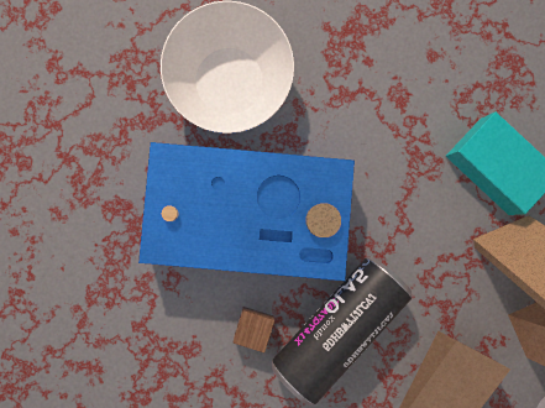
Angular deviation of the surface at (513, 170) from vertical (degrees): 90 degrees
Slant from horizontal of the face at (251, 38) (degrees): 50 degrees
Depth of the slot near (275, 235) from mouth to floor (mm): 12 mm
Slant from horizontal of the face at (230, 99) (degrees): 0 degrees
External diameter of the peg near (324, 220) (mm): 29 mm
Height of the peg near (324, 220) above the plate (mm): 9 mm
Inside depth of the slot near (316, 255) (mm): 8 mm
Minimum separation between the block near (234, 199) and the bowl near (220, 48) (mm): 14 mm
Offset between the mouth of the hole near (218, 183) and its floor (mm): 4 mm
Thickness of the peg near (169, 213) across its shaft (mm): 13 mm
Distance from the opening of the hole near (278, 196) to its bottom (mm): 5 mm
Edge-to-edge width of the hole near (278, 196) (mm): 37 mm
